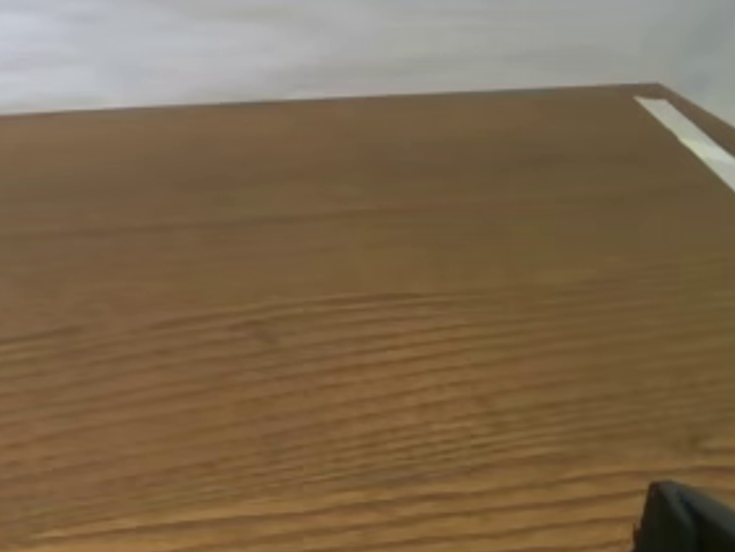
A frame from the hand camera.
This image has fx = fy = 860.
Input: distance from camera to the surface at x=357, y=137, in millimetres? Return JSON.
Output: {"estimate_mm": 607}
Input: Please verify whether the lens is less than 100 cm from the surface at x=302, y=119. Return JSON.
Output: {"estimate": true}
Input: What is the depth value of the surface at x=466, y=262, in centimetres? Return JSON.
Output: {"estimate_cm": 48.4}
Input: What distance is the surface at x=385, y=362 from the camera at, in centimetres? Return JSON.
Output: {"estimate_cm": 40.0}
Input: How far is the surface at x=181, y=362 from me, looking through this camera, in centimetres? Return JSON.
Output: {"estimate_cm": 37.8}
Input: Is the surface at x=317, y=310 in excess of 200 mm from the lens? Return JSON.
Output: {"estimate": true}
